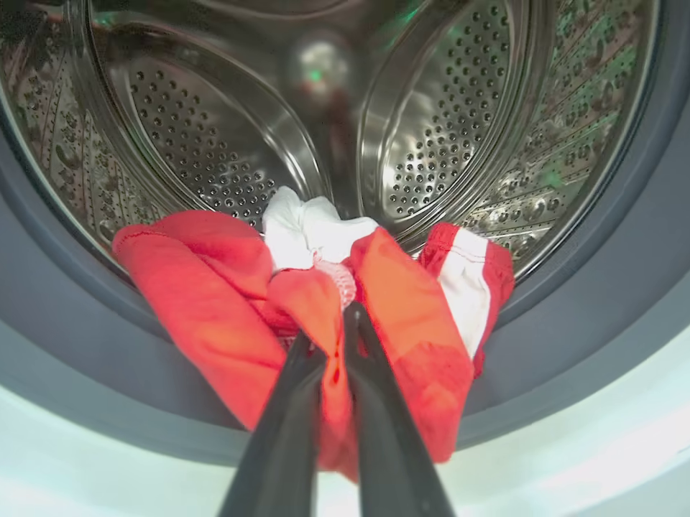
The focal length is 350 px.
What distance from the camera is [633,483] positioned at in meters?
0.176

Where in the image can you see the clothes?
(211,302)

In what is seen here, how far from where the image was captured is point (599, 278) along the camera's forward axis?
149 millimetres

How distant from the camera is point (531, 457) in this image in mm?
182

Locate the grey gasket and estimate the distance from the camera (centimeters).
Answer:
(607,302), 14.1 centimeters

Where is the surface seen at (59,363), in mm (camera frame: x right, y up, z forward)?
(-124, -46, 147)

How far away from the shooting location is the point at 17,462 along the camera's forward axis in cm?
14.2

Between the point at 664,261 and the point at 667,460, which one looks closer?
the point at 664,261

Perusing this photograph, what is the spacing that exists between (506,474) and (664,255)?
0.141 meters

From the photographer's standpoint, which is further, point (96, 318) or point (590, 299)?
point (96, 318)

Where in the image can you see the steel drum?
(433, 129)

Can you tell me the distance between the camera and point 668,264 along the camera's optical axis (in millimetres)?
124

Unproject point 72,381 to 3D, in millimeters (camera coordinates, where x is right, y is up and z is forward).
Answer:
(-118, -53, 147)

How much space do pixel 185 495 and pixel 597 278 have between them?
0.728 feet

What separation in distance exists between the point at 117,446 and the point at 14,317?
71mm

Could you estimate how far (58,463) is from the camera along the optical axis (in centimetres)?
14.6

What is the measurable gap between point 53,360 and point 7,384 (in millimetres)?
21

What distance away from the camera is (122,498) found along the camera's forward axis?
16.3 centimetres

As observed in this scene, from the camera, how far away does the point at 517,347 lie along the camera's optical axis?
0.539 ft
